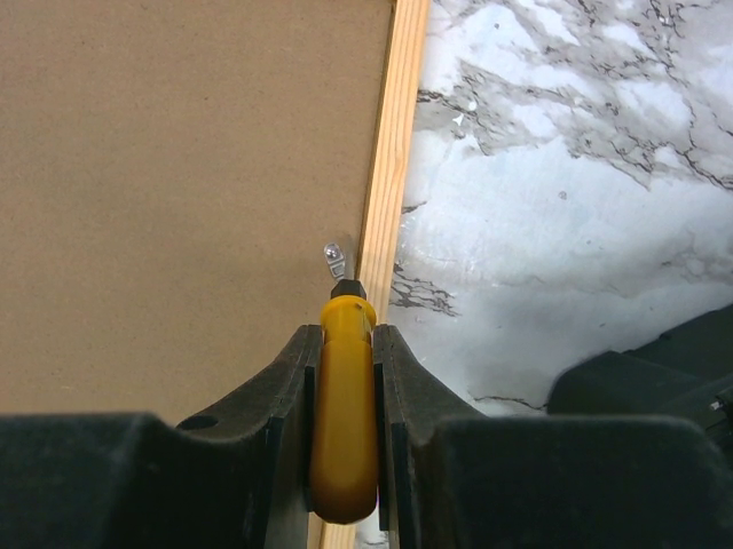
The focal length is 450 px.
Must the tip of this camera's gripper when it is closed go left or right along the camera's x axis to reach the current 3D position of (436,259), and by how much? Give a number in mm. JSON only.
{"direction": "right", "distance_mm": 39}

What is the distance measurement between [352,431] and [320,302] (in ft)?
0.382

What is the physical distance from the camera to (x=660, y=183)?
0.760 ft

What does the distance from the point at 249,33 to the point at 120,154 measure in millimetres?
78

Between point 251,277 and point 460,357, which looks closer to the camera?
point 251,277

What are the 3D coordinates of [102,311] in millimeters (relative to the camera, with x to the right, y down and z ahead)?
(-120, 16, 201)

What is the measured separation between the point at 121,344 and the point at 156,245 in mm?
48

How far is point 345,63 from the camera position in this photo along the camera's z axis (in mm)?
202

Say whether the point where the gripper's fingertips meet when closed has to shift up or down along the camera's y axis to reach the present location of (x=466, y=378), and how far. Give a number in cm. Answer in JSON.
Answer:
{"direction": "down", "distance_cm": 3.2}

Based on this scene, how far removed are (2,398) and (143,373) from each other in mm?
62

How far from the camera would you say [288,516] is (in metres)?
0.064

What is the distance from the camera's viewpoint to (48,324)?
199mm

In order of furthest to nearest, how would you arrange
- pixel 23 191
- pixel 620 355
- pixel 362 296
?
pixel 620 355, pixel 23 191, pixel 362 296

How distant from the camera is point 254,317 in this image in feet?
0.682

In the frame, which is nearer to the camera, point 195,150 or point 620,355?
point 195,150

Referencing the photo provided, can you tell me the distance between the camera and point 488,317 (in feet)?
0.752

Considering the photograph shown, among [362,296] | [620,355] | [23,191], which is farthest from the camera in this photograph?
[620,355]

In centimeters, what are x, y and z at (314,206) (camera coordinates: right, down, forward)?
(-2.5, -3.2, 20.7)

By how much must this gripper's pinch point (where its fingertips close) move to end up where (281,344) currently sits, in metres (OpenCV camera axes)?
(-0.035, 0.012, 0.061)

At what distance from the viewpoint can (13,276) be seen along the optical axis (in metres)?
0.196

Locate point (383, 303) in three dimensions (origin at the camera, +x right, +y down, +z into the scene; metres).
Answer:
(0.006, 0.012, 0.208)

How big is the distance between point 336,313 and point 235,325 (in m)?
0.082

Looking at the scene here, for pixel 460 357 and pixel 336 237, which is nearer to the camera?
pixel 336 237

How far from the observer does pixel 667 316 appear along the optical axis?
23.8 centimetres

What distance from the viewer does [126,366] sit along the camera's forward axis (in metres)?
0.204

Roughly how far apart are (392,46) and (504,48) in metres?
0.059

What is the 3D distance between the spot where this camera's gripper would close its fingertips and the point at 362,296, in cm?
1.7
